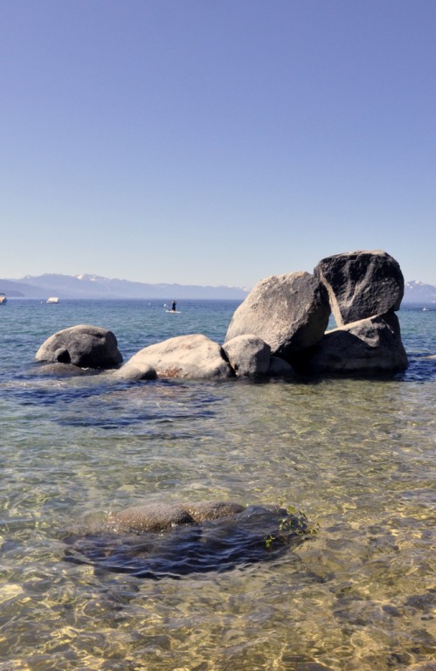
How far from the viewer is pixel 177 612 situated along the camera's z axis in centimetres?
540

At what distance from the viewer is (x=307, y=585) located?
19.4 ft

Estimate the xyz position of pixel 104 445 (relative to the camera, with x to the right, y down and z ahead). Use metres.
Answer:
(-2.33, 2.25, 11.32)

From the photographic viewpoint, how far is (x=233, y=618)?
5322 millimetres

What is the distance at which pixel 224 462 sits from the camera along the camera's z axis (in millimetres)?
10363

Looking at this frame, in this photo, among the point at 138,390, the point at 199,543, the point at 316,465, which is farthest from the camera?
the point at 138,390

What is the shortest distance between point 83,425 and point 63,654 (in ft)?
27.4

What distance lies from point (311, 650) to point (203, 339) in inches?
677

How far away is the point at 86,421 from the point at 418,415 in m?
8.44

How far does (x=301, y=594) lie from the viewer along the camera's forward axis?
18.8ft

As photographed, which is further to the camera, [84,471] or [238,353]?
[238,353]

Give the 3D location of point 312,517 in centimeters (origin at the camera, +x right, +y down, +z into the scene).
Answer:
(131, 253, 773)

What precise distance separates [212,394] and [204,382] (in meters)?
2.27

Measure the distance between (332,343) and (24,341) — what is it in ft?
71.4

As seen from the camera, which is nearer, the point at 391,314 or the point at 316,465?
the point at 316,465

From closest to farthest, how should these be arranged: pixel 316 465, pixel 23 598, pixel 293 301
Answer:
pixel 23 598 → pixel 316 465 → pixel 293 301

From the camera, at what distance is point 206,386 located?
1867 centimetres

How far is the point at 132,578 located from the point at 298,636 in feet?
6.34

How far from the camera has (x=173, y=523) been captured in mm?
7379

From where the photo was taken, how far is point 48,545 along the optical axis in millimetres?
6778

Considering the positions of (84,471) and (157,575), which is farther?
(84,471)

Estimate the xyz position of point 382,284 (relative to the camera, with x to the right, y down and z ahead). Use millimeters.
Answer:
(6764, -2101, 22961)

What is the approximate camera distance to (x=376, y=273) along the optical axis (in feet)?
75.2
